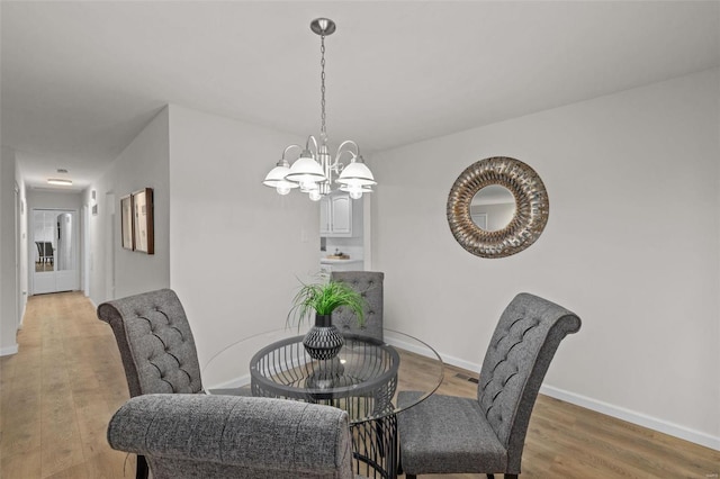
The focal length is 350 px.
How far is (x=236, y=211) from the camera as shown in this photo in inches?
124

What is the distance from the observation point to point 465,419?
1.65 meters

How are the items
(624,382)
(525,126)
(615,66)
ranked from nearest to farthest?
(615,66) → (624,382) → (525,126)

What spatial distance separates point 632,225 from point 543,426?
1585 mm

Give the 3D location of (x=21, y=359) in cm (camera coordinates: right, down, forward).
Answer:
(-366, 130, 379)

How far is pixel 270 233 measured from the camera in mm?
3400

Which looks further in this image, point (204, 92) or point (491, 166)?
point (491, 166)

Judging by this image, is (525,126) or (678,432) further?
(525,126)

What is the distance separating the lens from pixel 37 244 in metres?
7.80

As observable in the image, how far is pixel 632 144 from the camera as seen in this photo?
8.34 ft

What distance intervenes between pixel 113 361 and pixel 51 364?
579mm

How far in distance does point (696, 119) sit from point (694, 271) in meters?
1.00

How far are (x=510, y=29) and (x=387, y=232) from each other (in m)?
2.71

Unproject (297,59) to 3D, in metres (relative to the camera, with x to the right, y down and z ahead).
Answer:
(-0.37, -1.06, 2.05)

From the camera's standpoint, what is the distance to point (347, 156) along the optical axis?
4.11 meters

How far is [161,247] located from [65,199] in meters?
7.26

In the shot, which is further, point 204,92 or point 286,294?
point 286,294

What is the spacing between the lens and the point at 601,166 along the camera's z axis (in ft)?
8.80

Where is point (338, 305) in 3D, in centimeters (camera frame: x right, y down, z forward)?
(-11, 34, 181)

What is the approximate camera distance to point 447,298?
368 cm

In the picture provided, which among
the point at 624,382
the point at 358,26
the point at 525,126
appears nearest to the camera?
the point at 358,26

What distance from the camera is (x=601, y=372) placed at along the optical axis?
2693mm

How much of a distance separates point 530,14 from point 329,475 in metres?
2.01
